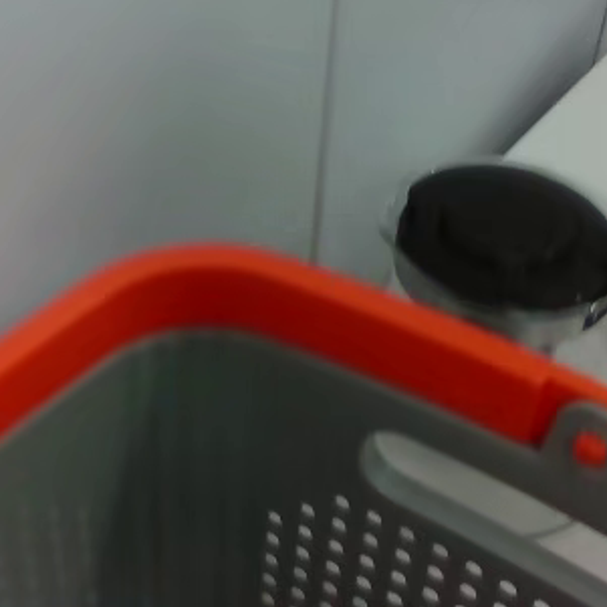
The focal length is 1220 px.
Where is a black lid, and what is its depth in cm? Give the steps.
Position in the image: (503, 236)
Opposite edges: (400, 225), (603, 246)
Size in pixels = √((603 - 400)² + (246 - 225)²) = 204 px
Actual size ≈ 7.2 cm
Depth = focal length × actual size / size in pixels = 1220 × 7.2 / 204 = 43.1 cm
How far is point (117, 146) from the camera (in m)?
0.383
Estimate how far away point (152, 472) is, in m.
0.374
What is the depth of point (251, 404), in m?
0.356
